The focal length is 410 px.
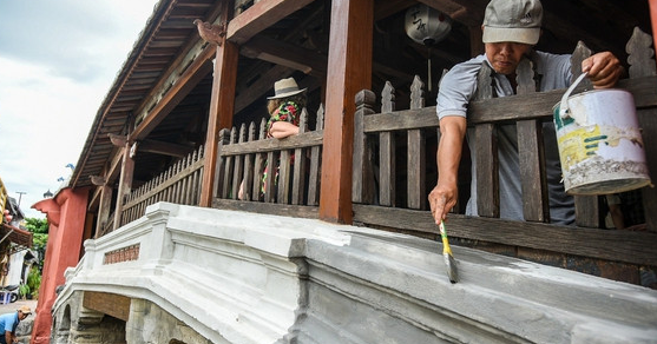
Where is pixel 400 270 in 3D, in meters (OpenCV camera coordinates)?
(0.26, 0.35, 1.48)

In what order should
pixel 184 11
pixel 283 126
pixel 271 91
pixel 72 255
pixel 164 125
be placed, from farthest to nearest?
pixel 72 255, pixel 164 125, pixel 271 91, pixel 184 11, pixel 283 126

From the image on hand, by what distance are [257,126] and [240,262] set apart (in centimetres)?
556

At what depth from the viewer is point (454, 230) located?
206 cm

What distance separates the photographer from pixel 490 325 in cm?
117

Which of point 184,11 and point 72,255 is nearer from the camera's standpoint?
point 184,11

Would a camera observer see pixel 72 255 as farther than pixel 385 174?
Yes

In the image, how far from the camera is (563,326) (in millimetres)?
997

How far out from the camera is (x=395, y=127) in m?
2.46

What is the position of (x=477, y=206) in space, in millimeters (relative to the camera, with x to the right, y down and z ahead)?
(736, 172, 2052)

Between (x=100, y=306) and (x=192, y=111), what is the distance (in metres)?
4.77

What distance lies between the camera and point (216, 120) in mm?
4630

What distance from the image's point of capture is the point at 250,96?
273 inches

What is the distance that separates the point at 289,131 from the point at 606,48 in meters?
3.77

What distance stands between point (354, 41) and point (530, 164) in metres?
1.65

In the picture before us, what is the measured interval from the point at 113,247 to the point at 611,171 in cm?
591

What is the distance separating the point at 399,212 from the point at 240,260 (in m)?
1.12

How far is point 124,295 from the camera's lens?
174 inches

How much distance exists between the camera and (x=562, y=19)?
4.04 meters

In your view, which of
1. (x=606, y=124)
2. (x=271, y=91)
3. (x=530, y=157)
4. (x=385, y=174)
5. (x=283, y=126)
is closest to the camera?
(x=606, y=124)

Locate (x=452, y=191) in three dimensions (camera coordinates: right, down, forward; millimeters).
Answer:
(515, 81, 1723)

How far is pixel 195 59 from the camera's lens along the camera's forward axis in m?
5.66
